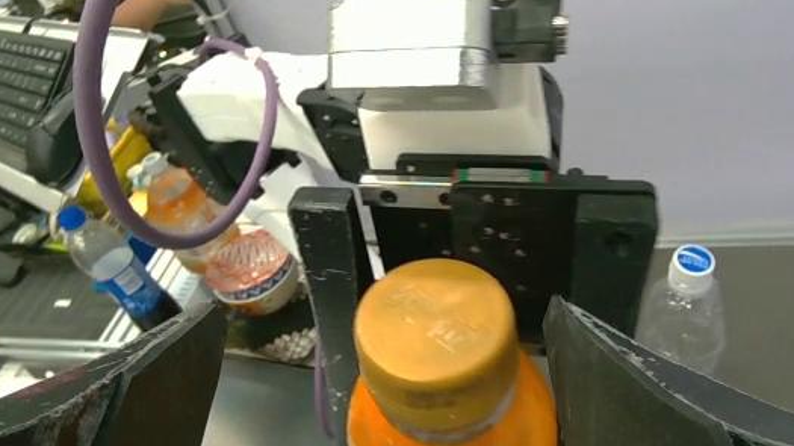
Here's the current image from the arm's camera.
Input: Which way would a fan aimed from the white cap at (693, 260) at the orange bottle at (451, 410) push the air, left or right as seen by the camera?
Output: Left
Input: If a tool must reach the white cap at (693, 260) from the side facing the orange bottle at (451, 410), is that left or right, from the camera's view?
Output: Left
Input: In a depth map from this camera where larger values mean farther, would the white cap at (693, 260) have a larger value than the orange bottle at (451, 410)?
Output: Yes
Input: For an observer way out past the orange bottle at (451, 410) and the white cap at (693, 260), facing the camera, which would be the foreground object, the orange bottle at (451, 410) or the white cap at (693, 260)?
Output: The white cap
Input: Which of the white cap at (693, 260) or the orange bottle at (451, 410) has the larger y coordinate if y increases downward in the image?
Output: The orange bottle
